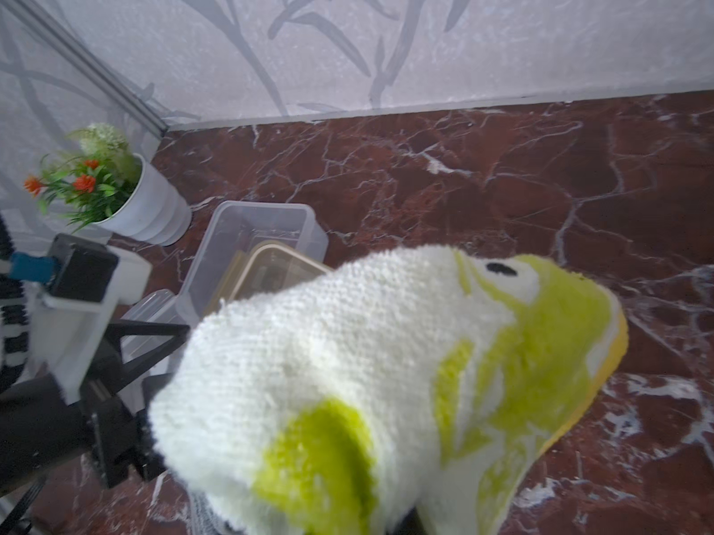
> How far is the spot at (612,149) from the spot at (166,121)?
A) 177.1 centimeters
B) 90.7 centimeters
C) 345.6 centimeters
B) 90.7 centimeters
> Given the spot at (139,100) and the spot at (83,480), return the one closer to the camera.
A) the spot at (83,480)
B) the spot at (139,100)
A) the spot at (83,480)
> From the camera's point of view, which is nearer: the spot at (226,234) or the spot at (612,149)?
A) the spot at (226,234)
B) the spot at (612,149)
B) the spot at (612,149)
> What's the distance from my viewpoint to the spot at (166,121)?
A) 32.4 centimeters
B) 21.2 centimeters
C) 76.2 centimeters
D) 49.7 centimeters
C) 76.2 centimeters
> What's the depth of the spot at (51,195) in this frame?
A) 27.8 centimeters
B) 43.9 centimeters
B) 43.9 centimeters
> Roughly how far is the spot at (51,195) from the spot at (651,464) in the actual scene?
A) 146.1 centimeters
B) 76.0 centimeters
B) 76.0 centimeters
